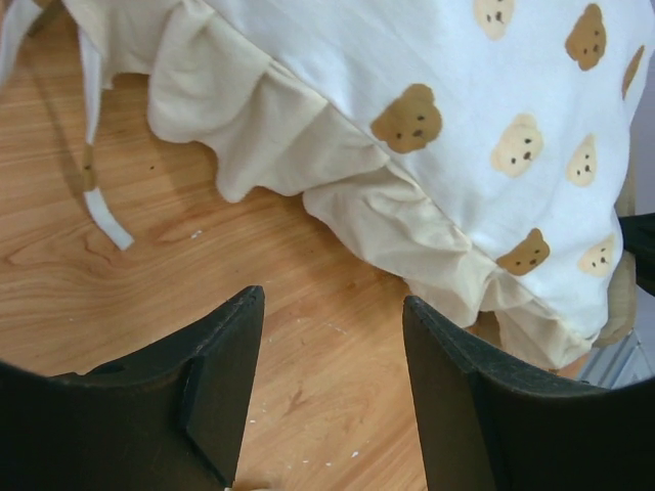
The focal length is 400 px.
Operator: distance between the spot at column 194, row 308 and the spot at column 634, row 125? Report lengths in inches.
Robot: 25.5
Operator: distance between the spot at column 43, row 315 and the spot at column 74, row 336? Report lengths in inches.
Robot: 0.8
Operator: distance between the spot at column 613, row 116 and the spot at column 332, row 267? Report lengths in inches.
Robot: 9.9
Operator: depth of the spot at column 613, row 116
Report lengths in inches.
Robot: 11.8
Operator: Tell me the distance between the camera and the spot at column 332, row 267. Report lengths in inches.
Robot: 14.0
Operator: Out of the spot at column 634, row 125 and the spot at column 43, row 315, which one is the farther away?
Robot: spot at column 634, row 125
